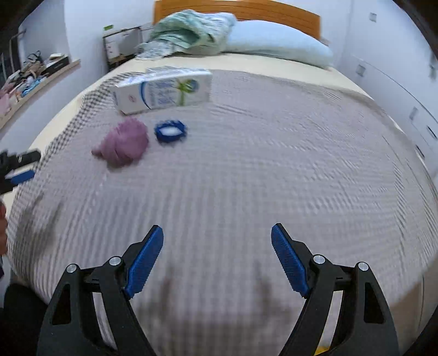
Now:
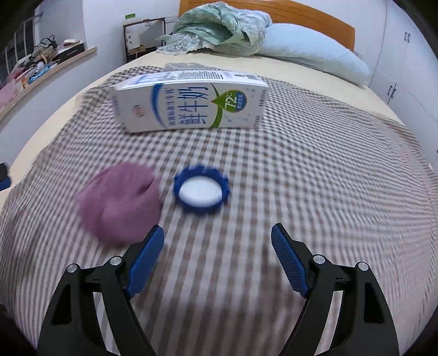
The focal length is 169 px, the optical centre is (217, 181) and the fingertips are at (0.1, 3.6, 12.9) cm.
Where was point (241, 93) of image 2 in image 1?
[195, 81]
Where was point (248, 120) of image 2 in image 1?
[201, 97]
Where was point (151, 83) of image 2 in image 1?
[140, 81]
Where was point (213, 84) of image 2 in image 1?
[177, 78]
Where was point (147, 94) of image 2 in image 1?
[137, 88]
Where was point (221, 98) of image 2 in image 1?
[183, 86]
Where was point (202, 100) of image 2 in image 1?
[171, 89]
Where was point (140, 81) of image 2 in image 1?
[132, 80]
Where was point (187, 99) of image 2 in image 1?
[162, 89]
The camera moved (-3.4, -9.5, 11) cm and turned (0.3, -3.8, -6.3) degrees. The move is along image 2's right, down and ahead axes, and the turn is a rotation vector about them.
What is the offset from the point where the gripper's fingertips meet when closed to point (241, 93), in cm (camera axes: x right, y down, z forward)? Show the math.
Same point in image 1: (195, 81)
Lens distortion: too large to triangulate
Depth by eye ≈ 19.3 cm
Right of the camera ≈ 3.1 cm
Down from the camera ≈ -11.3 cm
Offset = (right, down, depth) - fingertips = (3.1, -11.3, 19.3) - (0.1, 3.6, 12.9) = (3.0, -14.9, 6.4) cm
Between the fingers? no
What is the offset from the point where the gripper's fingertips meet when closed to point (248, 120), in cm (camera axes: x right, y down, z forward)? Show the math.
Same point in image 1: (201, 97)
Lens distortion: small
Without the rotation = (201, 97) rotated by (-0.3, 3.8, 6.3) degrees = (221, 98)
Shift in x = 221 - 248 = -27 px
Pixels from centre = 221 - 217 = 4 px
Depth = (focal length × move right - pixels from centre × move ahead) / shift = (169 × (-3.4) - 4 × 11) / (-27) = (-574.6 - 44) / (-27) = -618.6 / (-27) = 22.9 cm
Right of the camera ≈ 4.5 cm
Down from the camera ≈ -8.8 cm
Offset = (right, down, depth) - fingertips = (4.5, -8.8, 22.9) - (0.1, 3.6, 12.9) = (4.4, -12.4, 10.0) cm
Between the fingers? no
